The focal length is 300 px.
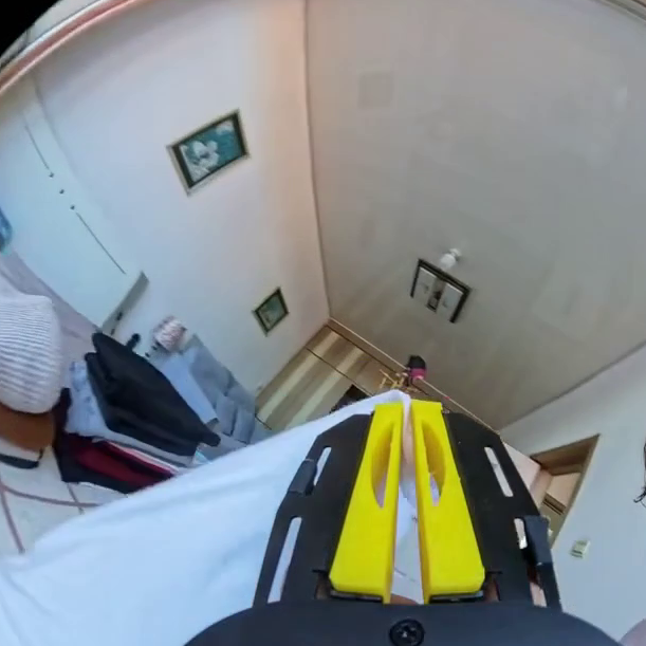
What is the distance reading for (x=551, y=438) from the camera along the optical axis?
218.9cm

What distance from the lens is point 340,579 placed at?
5.0 centimetres

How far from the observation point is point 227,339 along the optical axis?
139.66 inches

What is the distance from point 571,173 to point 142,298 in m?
3.310

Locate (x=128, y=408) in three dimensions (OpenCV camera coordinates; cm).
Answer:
(-47.4, 16.6, 62.5)

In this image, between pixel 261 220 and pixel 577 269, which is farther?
pixel 261 220

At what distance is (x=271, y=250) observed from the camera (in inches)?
134.68

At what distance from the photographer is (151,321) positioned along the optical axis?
2.605 metres

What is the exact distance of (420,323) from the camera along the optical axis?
11.728 ft

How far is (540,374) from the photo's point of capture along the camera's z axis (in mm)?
2593

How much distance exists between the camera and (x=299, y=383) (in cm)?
473.0

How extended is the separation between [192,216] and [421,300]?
8.040ft

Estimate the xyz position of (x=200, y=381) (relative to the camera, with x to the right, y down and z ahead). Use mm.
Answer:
(-1301, 539, 3009)

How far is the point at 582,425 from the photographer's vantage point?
181.5 centimetres

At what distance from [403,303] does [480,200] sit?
172.6 cm

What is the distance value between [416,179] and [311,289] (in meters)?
2.385

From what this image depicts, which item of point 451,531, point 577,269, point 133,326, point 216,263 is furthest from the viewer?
point 216,263

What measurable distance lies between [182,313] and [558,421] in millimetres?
3968

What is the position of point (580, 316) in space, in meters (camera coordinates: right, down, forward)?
(2.111, -0.200, 1.897)

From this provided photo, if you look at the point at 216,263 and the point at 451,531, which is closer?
the point at 451,531

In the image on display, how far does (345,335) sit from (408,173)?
3090 millimetres

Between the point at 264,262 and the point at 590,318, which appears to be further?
the point at 264,262

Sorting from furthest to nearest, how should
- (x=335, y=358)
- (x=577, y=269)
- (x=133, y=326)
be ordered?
(x=335, y=358) > (x=133, y=326) > (x=577, y=269)
